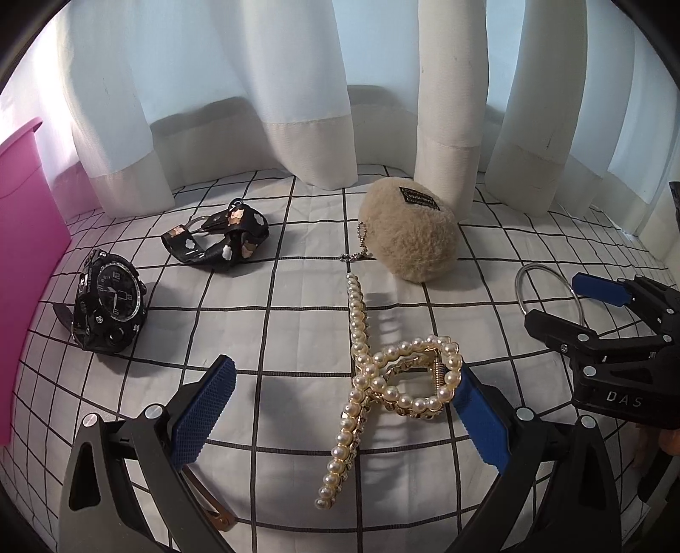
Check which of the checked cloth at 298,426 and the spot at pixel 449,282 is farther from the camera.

The spot at pixel 449,282.

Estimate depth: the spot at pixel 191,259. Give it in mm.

158 mm.

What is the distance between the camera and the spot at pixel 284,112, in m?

0.170 m.

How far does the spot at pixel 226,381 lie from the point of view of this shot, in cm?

9.7 cm.

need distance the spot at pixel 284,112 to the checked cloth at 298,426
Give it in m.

0.211 m.

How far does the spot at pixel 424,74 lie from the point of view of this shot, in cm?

12.7 cm.

